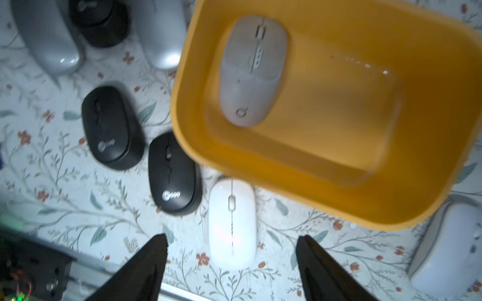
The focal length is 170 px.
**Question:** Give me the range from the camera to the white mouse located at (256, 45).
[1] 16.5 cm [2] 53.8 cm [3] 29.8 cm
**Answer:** [1] 16.5 cm

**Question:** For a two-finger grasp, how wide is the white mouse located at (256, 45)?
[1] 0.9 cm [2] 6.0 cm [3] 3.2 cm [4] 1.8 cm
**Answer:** [2] 6.0 cm

